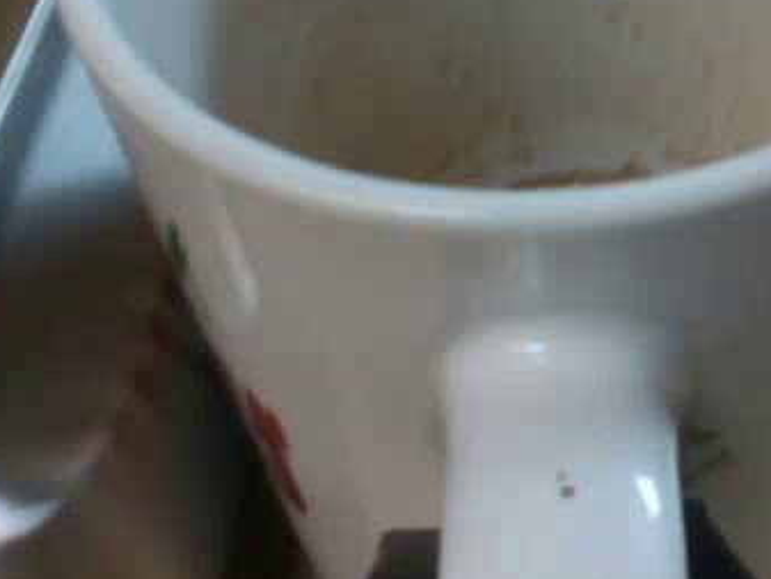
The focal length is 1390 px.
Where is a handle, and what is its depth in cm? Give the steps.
Position in the image: (554, 509)
Opposite edges: (438, 572), (687, 572)
Apparent span = 687 − 438 = 249 px
Physical span ≈ 1.6 cm
Depth = focal length × physical span / apparent span = 1390 × 1.6 / 249 = 8.9 cm
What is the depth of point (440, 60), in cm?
17.2
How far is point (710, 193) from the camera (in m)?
0.096
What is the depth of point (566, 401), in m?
0.100
